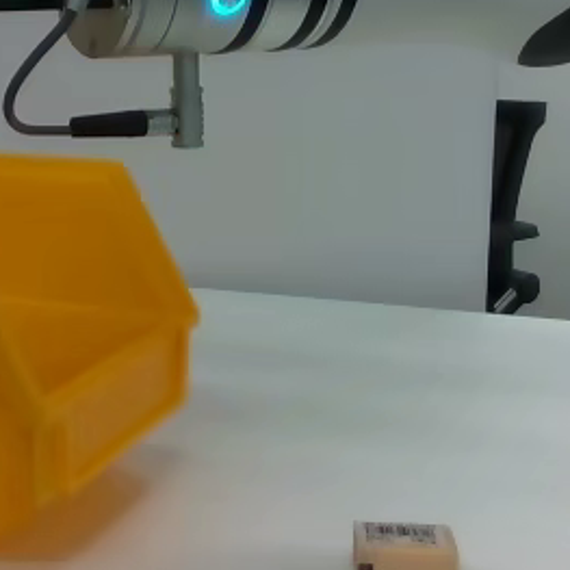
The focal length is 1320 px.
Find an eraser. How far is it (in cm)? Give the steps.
Pixel: (417, 553)
Edges: (353, 549), (457, 555)
Span in the image = sqrt((457 - 353)**2 + (555 - 549)**2) = 104 px
Actual span ~ 3.3 cm
Depth = focal length * actual span / span in the image = 1320 * 3.3 / 104 = 41.9 cm
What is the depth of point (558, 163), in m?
2.659
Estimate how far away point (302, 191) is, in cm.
84.5
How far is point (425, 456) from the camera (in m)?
0.551
